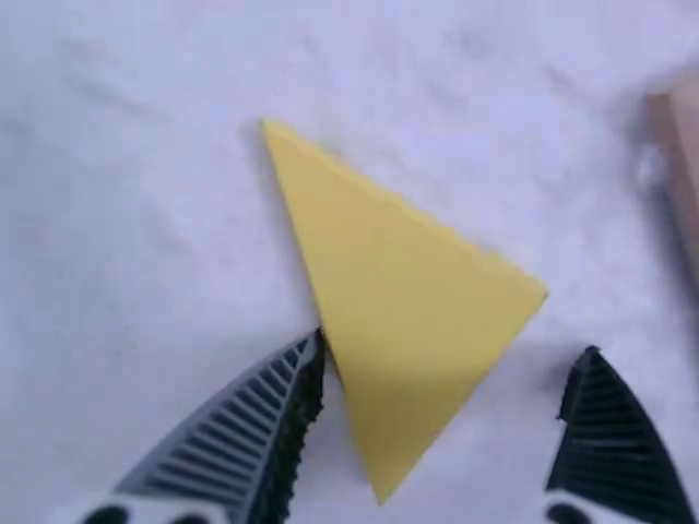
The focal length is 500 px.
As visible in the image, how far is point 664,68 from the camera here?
3.85 inches

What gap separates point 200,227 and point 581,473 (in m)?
0.09

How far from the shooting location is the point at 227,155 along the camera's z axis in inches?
4.19

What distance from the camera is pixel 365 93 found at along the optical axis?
10.1 cm

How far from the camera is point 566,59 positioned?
0.10m

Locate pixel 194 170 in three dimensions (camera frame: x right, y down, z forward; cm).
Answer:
(-3.1, -1.8, 10.8)

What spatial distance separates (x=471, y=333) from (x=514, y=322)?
0.033 feet

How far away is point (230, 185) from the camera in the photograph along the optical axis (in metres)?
0.11

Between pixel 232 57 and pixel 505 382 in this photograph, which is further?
pixel 505 382

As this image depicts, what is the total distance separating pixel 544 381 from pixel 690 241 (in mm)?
44

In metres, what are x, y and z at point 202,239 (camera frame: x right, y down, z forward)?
(-0.031, -0.004, 0.112)

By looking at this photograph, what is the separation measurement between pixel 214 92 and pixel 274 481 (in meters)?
0.08

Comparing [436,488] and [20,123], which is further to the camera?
[436,488]

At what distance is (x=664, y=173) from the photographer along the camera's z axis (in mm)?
101

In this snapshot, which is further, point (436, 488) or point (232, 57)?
point (436, 488)

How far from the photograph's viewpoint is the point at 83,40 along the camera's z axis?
0.10 meters

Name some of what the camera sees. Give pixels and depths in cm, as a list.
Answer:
- yellow triangle [404,316]: 11.6 cm

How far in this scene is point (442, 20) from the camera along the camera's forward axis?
0.10 metres
